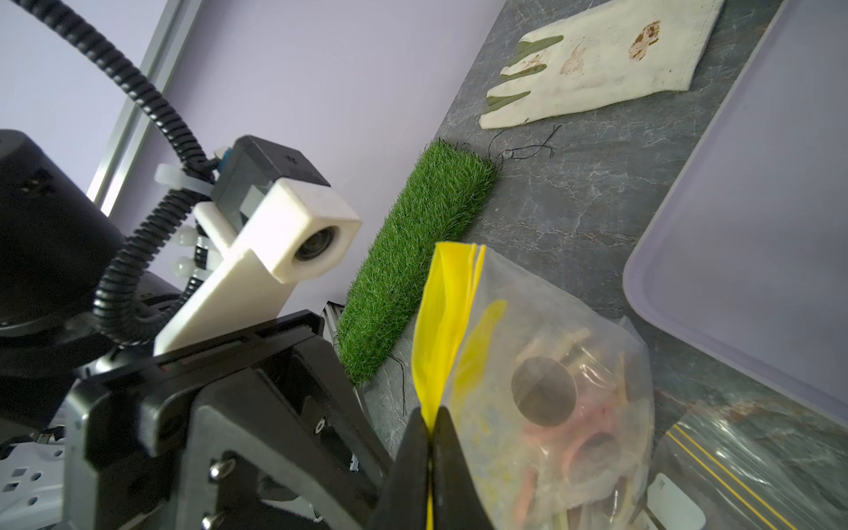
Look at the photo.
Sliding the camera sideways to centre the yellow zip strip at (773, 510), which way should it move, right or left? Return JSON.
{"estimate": "right"}
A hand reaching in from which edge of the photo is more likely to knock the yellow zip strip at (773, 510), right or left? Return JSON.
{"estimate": "right"}
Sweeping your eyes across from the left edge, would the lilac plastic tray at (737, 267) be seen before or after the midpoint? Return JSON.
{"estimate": "after"}
